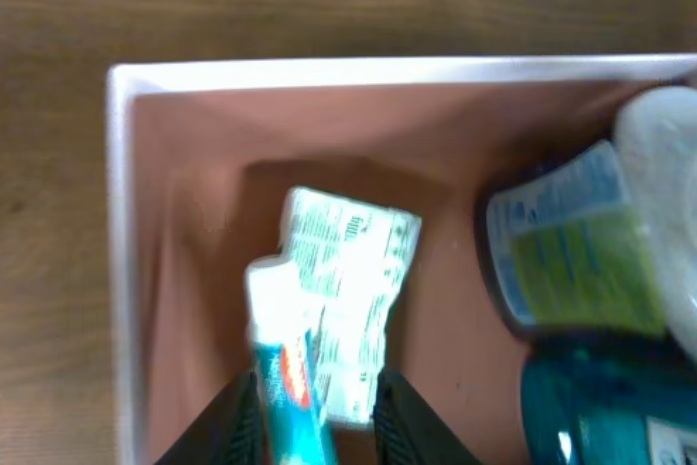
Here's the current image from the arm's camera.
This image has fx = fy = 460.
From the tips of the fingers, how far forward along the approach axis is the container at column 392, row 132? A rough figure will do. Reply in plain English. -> Ignoring sideways offset, the container at column 392, row 132 is ahead of the fingertips along the approach axis by 0.11m.
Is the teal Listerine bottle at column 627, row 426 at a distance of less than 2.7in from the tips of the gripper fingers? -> No.
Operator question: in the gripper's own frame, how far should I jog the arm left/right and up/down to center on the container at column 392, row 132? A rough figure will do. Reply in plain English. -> To center the container at column 392, row 132 on the tool axis, the gripper moves 0.03m to the right and 0.03m up.
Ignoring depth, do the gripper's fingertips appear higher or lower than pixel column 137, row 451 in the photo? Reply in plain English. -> The gripper's fingertips are higher in the photo.
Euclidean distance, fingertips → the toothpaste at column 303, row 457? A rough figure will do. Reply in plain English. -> The Euclidean distance from the gripper fingertips to the toothpaste at column 303, row 457 is 0.04m.
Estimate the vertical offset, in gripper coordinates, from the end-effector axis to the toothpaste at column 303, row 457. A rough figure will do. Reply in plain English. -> For the arm to point straight at the toothpaste at column 303, row 457, its up/down shift in the tool frame is 0.04m down.
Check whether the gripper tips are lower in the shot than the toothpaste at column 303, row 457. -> No.
